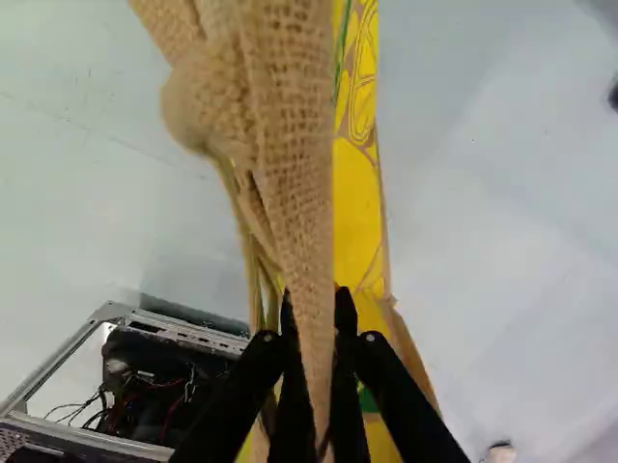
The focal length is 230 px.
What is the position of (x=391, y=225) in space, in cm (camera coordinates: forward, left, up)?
(54.1, -17.3, 3.6)

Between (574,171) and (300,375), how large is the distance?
0.735 metres

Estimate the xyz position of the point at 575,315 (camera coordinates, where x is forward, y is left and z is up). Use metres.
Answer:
(0.694, -0.801, -0.234)

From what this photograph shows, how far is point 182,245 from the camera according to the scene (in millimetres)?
547

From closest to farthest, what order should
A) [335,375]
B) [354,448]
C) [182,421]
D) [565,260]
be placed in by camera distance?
1. [354,448]
2. [335,375]
3. [182,421]
4. [565,260]

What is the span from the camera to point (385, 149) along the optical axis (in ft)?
1.537

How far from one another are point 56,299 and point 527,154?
119.9cm

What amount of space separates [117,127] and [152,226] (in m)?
0.204

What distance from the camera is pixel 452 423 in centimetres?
92.9

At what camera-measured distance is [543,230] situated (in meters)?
0.559

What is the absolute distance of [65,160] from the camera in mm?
456

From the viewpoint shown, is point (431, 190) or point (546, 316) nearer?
point (431, 190)

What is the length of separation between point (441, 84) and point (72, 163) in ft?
2.433

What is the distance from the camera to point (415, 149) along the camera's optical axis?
471 millimetres

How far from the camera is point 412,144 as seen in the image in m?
0.466

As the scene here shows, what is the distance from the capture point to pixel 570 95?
0.435 metres

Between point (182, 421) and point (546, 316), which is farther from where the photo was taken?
point (546, 316)

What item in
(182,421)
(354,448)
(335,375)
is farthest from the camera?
(182,421)

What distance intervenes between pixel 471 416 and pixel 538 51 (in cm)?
119.1

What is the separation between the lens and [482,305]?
0.657 m

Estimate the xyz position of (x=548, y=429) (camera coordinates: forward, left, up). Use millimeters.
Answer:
(1014, -1074, -879)

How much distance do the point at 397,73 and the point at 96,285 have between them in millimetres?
845

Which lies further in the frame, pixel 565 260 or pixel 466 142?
pixel 565 260
